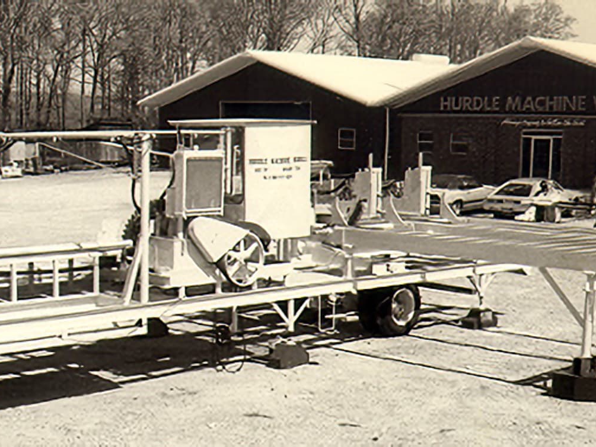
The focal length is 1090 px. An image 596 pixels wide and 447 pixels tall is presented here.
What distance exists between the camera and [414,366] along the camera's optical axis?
39.1 ft

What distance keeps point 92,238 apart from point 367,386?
14.0 metres

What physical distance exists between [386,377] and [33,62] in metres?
69.5

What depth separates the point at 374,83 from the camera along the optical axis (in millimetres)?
46943

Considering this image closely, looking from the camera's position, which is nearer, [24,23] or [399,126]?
[399,126]

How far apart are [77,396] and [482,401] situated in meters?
3.80

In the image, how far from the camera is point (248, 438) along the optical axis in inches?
352

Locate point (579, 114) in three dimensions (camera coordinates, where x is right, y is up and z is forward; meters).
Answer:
(9.27, 3.63, 37.46)

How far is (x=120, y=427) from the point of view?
361 inches

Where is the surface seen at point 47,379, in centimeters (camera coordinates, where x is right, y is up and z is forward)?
(-255, -160, 1096)

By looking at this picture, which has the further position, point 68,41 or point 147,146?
point 68,41

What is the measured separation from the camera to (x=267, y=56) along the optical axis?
156 feet

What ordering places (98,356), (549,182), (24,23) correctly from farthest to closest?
(24,23) > (549,182) > (98,356)

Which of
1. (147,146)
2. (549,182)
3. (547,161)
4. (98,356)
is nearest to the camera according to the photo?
(147,146)

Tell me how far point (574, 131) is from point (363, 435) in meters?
30.1

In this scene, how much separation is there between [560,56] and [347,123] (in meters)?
10.2

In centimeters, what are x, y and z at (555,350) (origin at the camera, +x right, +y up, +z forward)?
(298, -148, 1312)

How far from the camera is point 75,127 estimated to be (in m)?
76.1

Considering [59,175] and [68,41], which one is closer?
[59,175]

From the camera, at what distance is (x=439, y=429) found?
9395mm

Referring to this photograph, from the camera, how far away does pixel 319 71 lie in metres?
46.5

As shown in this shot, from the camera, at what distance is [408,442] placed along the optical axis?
8.96 metres

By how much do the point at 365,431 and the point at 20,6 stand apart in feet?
229
